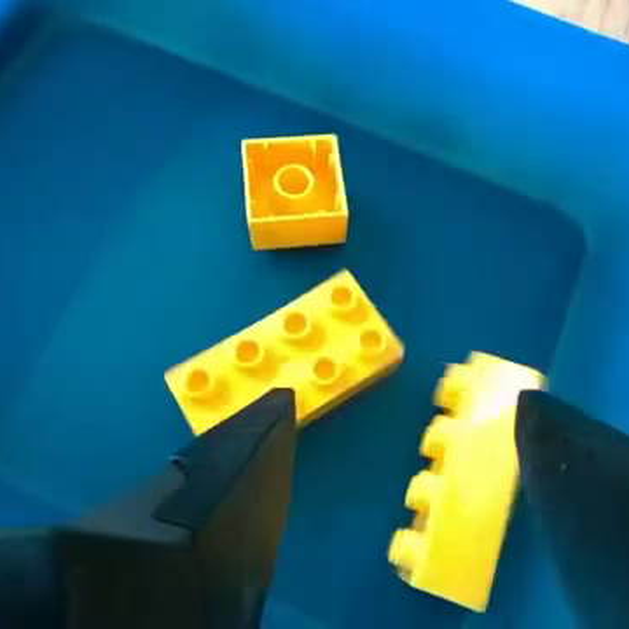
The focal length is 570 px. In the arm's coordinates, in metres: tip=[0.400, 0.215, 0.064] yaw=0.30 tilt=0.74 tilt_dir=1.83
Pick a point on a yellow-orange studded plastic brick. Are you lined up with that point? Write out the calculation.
Yellow-orange studded plastic brick: at (442, 552)
Spot straight below the gripper: (388, 471)
Error right in the picture ≈ 0.011 m
Error up in the picture ≈ -0.024 m
Picture right, in the arm's axes = (cos(yaw), sin(yaw)) = (cos(0.30), sin(0.30)) = (0.955, 0.296)
Picture up, in the arm's axes = (-sin(yaw), cos(yaw)) = (-0.296, 0.955)
Move = error right · picture right + error up · picture up = 0.011 · (0.955, 0.296) + (-0.024) · (-0.296, 0.955) = (0.018, -0.020) m
Goal = tip + move = (0.400, 0.215) + (0.018, -0.020) = (0.418, 0.195) m
Distance to move = √(0.018² + (-0.020)²) = 0.027 m
Lined up (within 0.02 m)? 0.027 ≥ 0.02, so no
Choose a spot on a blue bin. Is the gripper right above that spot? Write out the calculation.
Blue bin: at (32, 262)
Spot straight below the gripper: (388, 471)
Error right in the picture ≈ -0.122 m
Error up in the picture ≈ 0.069 m
Picture right, in the arm's axes = (cos(yaw), sin(yaw)) = (cos(0.30), sin(0.30)) = (0.955, 0.296)
Picture up, in the arm's axes = (-sin(yaw), cos(yaw)) = (-0.296, 0.955)
Move = error right · picture right + error up · picture up = -0.122 · (0.955, 0.296) + 0.069 · (-0.296, 0.955) = (-0.137, 0.030) m
Goal = tip + move = (0.400, 0.215) + (-0.137, 0.030) = (0.263, 0.245) m
Distance to move = √((-0.137)² + 0.030²) = 0.140 m
Lined up (within 0.02 m)? 0.140 ≥ 0.02, so no
